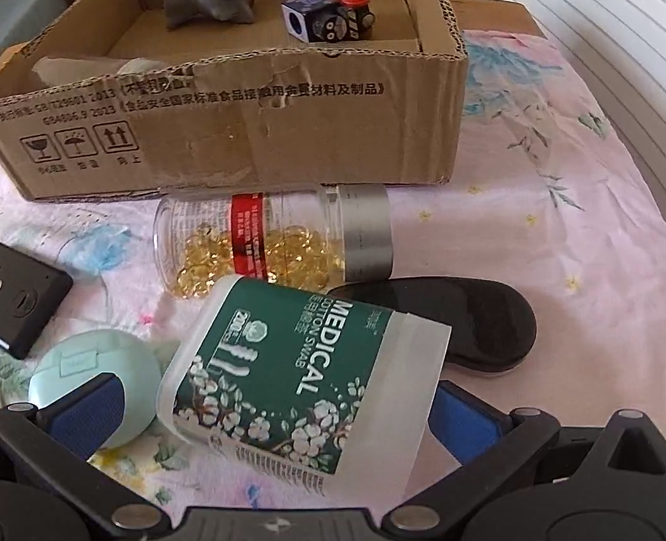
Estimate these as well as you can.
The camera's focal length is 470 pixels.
- Of the spot at pixel x=74, y=459 and the spot at pixel x=382, y=321, which lies nearer to the camera?
- Closer: the spot at pixel x=74, y=459
- So how far away from us is the spot at pixel x=95, y=305 in this picture? (in inches)
- 8.0 inches or so.
- How far is the spot at pixel x=439, y=202 from where the picture was taken? (in inches)
- Close to 9.1 inches.
- depth from camera for the spot at pixel x=452, y=83
(in inches)
- Maybe 7.1 inches.
- Please tell me the depth of the spot at pixel x=628, y=316 as seen from the camera. (in inches)
- About 7.3 inches.
- Determine the distance from the spot at pixel x=74, y=459 to the spot at pixel x=452, y=83. (in inches)
- It's about 7.2 inches.
- How far away from the viewer does the spot at pixel x=86, y=135 sit? (in inches)
- 8.0 inches from the camera.
